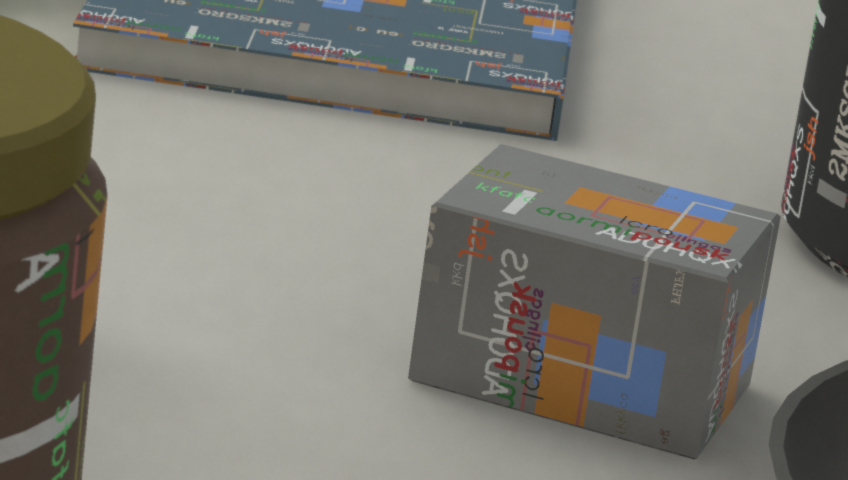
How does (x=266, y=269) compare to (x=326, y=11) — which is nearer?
(x=266, y=269)

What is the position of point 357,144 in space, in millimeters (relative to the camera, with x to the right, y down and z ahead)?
(-18, -26, 838)

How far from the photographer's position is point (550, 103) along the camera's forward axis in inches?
33.73

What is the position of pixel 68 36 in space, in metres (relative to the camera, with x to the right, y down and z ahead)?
(-0.102, -0.058, 0.888)

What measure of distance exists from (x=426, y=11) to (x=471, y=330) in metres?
0.23

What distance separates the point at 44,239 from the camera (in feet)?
1.69

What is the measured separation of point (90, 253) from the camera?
52.9cm

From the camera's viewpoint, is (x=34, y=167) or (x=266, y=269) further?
(x=266, y=269)

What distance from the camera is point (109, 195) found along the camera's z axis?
0.78 meters

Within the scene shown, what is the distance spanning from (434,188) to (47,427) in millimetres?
296

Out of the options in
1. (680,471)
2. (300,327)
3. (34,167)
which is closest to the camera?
(34,167)

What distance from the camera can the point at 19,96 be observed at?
521 mm

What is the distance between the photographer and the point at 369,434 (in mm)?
678

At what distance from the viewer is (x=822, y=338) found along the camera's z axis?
75.7 centimetres

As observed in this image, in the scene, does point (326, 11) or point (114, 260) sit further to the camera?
point (326, 11)

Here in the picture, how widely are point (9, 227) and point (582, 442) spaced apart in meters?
0.21

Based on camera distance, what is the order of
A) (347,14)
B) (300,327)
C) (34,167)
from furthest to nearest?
(347,14)
(300,327)
(34,167)

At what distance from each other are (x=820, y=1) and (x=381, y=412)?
0.593 feet

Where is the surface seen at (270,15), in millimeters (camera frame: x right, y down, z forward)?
(-44, -64, 884)

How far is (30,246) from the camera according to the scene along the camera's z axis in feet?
1.68

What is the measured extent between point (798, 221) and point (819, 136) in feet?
0.08

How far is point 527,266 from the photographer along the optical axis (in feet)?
2.25

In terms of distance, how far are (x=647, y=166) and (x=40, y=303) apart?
0.36 meters
